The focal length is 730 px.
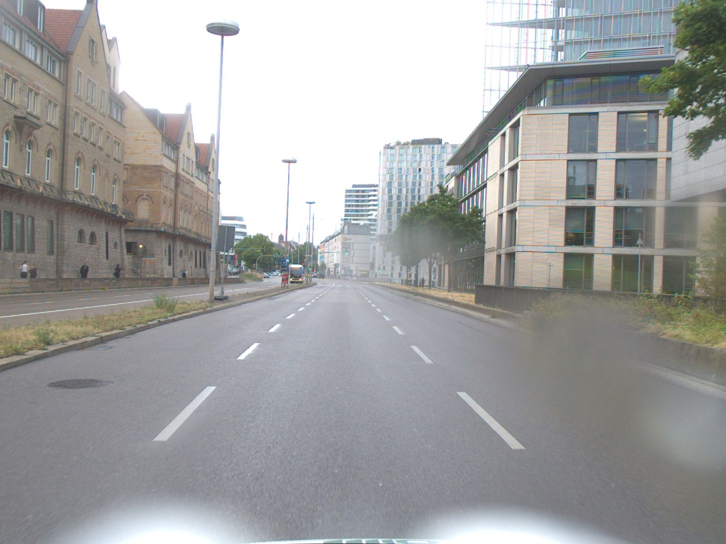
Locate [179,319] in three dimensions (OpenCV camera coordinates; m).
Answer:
(-5.64, 1.38, 22.35)

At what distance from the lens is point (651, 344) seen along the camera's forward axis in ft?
41.3

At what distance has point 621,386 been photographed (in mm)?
10181

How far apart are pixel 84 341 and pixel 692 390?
34.9 feet

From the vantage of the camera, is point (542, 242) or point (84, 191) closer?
point (84, 191)

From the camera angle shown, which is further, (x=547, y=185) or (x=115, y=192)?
(x=115, y=192)

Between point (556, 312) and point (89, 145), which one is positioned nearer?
point (556, 312)

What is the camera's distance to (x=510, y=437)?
6.87 m

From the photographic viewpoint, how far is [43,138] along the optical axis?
5010 centimetres

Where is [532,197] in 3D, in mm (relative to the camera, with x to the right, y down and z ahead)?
(14208, -5940, 61665)

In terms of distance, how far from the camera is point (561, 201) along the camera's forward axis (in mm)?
60864

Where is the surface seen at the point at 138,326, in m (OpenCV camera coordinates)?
(-5.56, 1.28, 18.02)

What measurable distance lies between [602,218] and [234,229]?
3519cm

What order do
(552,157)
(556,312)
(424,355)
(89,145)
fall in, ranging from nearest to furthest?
1. (424,355)
2. (556,312)
3. (89,145)
4. (552,157)

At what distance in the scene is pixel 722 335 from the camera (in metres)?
12.2

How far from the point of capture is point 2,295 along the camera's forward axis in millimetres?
35522

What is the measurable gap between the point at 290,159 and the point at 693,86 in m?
58.6

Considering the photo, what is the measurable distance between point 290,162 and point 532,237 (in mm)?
25094

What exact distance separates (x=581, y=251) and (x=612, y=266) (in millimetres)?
2653

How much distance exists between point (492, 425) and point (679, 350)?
547cm

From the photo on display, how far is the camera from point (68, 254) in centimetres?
5315

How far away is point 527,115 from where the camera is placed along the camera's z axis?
203 feet

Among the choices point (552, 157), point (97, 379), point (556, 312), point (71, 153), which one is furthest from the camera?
point (552, 157)
